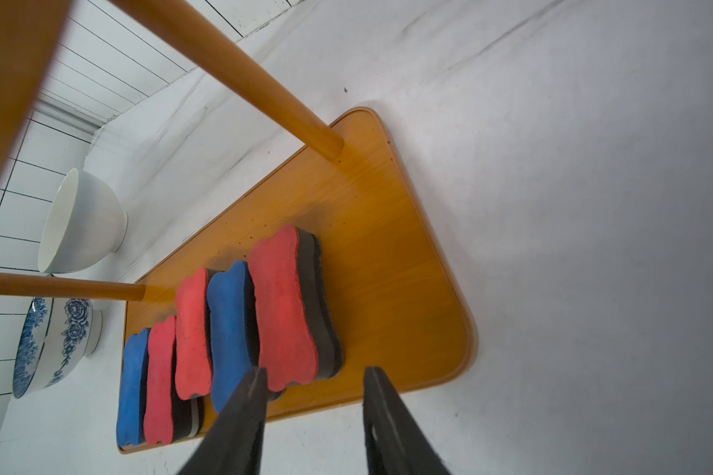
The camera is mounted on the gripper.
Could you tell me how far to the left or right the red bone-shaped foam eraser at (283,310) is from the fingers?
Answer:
1.5cm left
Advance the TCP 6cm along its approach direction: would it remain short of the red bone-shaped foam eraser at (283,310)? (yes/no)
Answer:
no
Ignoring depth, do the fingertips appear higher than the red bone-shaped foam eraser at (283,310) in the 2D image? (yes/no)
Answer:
no
